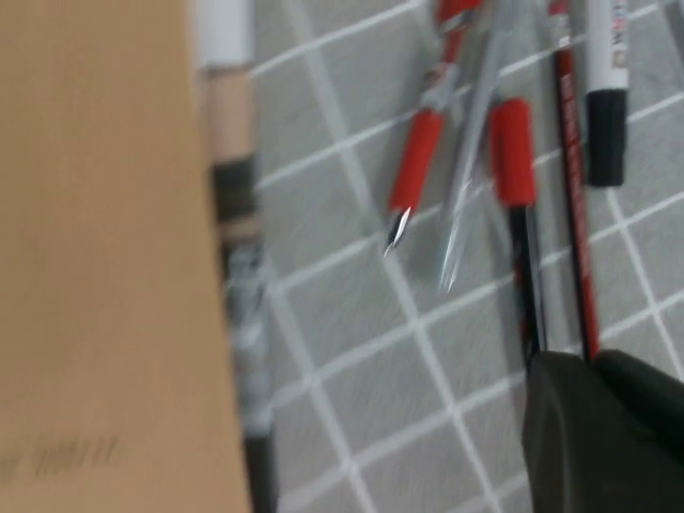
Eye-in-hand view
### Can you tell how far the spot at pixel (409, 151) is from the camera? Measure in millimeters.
255

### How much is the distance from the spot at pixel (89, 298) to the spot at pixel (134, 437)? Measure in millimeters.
54

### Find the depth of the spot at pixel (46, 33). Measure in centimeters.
23.1

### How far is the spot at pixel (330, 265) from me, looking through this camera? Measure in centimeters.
26.1

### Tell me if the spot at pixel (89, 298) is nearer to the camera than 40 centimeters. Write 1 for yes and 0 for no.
1

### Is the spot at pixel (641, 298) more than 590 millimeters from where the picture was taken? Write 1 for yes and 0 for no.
0

